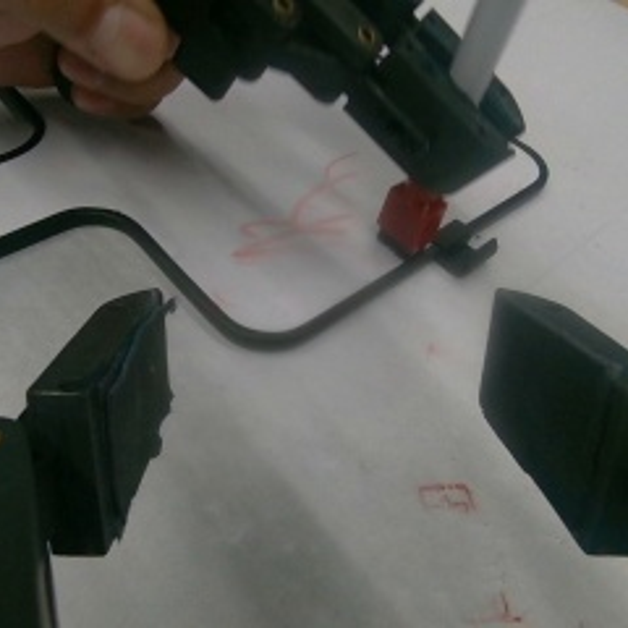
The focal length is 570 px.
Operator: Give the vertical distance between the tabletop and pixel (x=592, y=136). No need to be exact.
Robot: Relative to the tabletop, the height of pixel (x=592, y=136) is 0 centimetres.
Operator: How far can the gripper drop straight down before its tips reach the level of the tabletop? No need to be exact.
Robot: The fingertips are 5 centimetres off the tabletop.
